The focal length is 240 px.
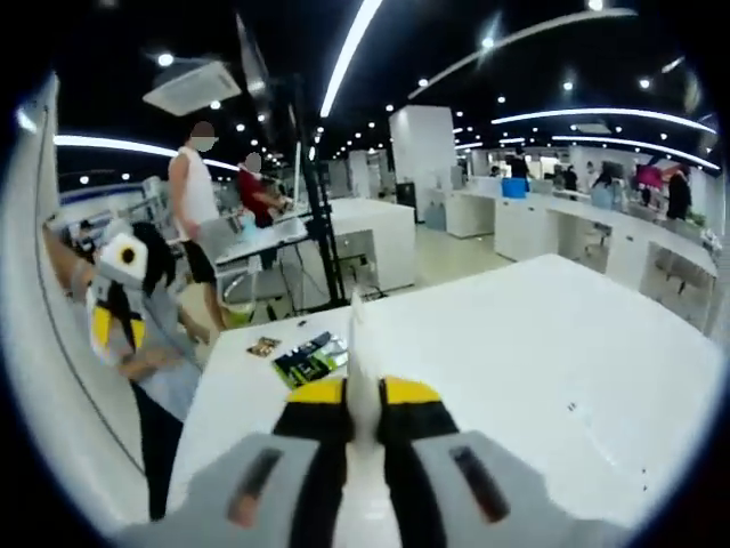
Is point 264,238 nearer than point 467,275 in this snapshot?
Yes

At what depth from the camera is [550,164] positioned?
13.314 ft

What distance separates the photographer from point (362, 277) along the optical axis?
7.605 feet

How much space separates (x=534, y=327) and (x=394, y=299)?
1.148ft

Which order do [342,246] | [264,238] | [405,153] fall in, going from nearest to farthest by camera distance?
1. [264,238]
2. [342,246]
3. [405,153]

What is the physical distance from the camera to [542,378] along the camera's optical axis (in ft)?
0.925

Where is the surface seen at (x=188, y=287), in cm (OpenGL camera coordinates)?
(-290.5, -24.3, -310.0)

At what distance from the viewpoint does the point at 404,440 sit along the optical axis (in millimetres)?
62

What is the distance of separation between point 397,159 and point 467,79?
89.14 inches

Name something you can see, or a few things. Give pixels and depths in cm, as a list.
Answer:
- packet [311,359]: 42.0 cm
- bench [548,344]: 34.6 cm

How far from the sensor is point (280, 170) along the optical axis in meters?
4.562

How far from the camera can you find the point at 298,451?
0.055 meters

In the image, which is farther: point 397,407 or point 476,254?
point 476,254

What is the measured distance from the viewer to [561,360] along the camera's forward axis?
29.9cm

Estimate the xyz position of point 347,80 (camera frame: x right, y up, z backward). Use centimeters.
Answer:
(-30.9, 298.5, -283.2)

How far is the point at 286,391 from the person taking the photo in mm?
352

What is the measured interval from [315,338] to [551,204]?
264.6 centimetres

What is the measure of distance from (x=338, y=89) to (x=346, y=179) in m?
2.434
